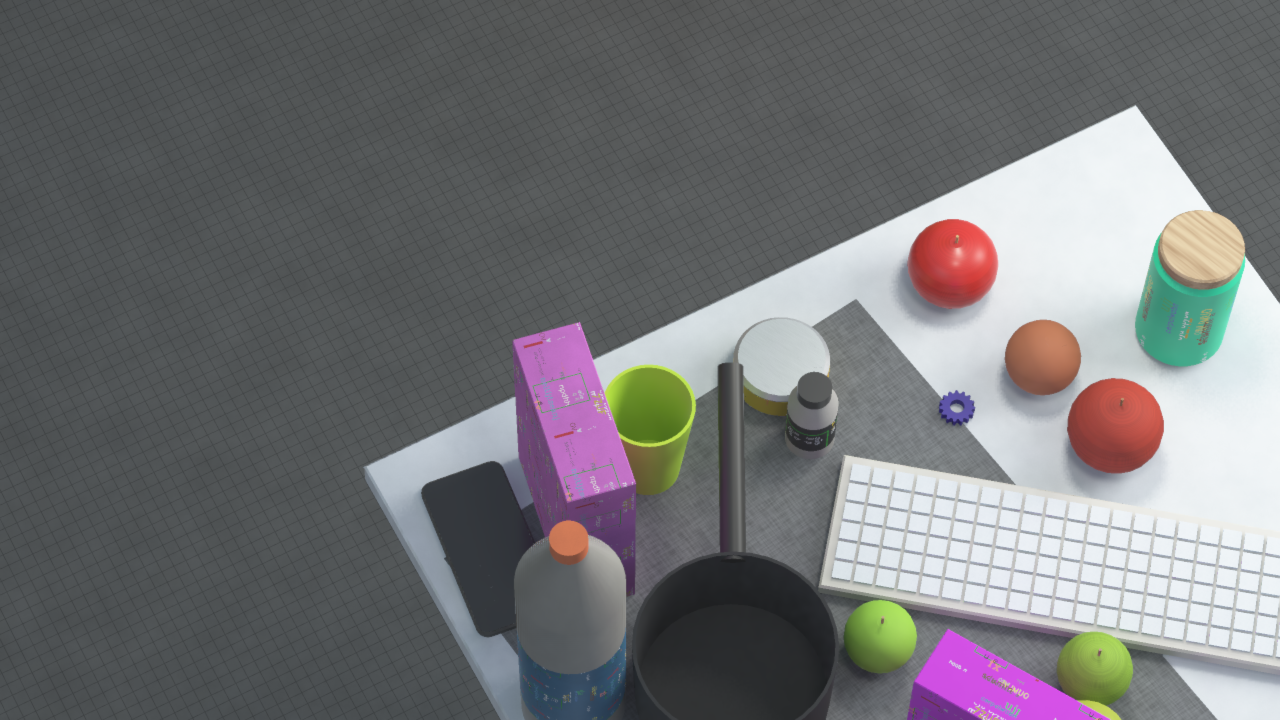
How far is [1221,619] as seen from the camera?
2.993 metres

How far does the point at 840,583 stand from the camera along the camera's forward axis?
3.011 metres

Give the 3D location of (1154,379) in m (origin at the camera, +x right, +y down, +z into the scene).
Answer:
(0.456, 0.017, 3.126)

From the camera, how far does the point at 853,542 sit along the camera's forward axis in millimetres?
3030

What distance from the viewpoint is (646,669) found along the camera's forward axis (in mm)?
2982

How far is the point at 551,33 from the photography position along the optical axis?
4.313m

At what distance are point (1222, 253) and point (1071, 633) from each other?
0.350 m

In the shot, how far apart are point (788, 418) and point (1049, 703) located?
42.0cm

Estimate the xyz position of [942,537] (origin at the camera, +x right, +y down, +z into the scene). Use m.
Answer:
(0.260, 0.152, 3.033)

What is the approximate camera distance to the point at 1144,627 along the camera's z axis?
2.989 metres

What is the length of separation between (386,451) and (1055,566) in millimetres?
1204

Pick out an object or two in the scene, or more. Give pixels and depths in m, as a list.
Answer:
- box (573, 442): 2.856 m

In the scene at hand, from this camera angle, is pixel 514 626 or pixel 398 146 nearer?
pixel 514 626

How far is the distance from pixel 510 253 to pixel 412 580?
0.439 m

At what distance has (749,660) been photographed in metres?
2.987

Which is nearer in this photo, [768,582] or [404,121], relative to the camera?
[768,582]

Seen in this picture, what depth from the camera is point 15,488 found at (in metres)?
4.006
